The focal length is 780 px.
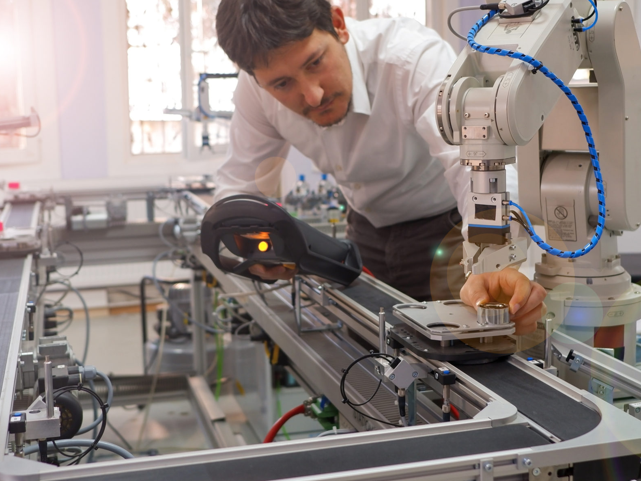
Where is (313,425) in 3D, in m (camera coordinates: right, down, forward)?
(-0.03, 0.71, 3.04)

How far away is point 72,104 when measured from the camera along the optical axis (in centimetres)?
542

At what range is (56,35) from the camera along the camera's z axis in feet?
17.5

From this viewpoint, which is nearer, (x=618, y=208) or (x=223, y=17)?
(x=618, y=208)

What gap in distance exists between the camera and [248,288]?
7.21ft

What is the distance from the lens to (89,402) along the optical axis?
3.79 metres

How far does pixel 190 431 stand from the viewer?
349 cm

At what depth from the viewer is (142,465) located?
0.86m

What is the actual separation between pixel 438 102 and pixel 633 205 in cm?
40

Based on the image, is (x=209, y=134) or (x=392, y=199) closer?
(x=392, y=199)

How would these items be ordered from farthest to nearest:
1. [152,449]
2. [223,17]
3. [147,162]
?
[147,162] > [152,449] > [223,17]

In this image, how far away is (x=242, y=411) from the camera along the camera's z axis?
3459 mm

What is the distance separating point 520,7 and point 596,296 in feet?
1.65

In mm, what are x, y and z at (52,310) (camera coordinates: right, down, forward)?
(-914, 238, 2724)

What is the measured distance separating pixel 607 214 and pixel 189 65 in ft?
12.1

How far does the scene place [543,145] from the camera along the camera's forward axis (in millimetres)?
1335

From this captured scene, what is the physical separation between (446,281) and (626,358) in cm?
85

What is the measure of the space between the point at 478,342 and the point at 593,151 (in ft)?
1.08

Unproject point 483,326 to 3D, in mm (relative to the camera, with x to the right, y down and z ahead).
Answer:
(239, 126, 1151)

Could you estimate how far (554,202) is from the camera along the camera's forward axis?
1299 mm

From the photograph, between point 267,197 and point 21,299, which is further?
point 267,197

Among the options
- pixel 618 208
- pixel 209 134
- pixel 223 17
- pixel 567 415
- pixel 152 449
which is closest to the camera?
pixel 567 415

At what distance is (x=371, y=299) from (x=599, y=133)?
1.89 feet
